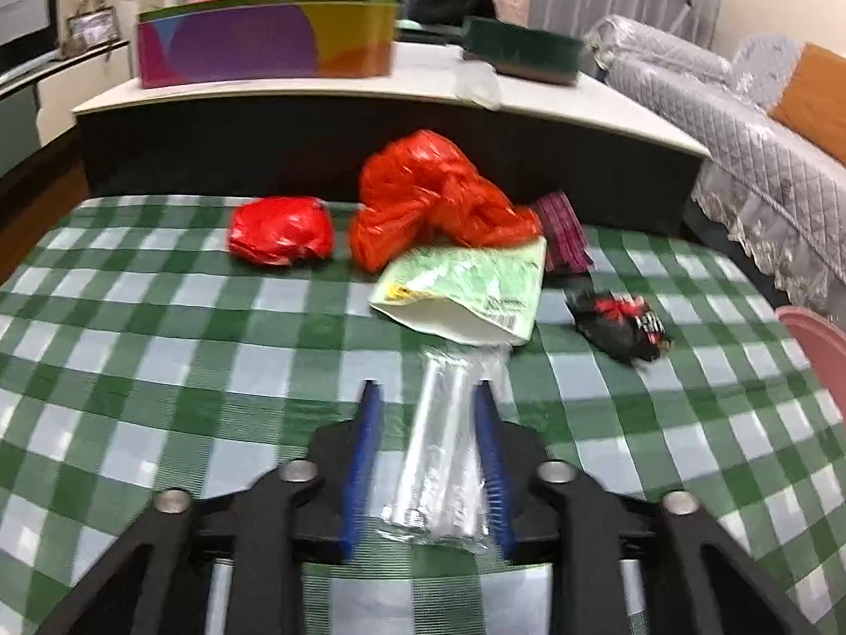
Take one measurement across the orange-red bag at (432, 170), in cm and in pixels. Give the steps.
Physical size ≈ 7.2 cm
Edges: (425, 130), (445, 234)
Apparent size = √((445 - 425)² + (234 - 130)²) = 106 px
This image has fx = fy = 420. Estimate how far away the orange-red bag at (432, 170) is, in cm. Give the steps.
Depth = focal length · physical size / apparent size = 420 · 7.2 / 106 = 28.5 cm
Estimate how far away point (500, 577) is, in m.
0.135
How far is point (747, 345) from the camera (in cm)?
25.6
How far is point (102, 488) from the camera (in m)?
0.131
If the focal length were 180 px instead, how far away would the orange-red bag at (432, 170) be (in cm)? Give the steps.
Depth = focal length · physical size / apparent size = 180 · 7.2 / 106 = 12.2 cm
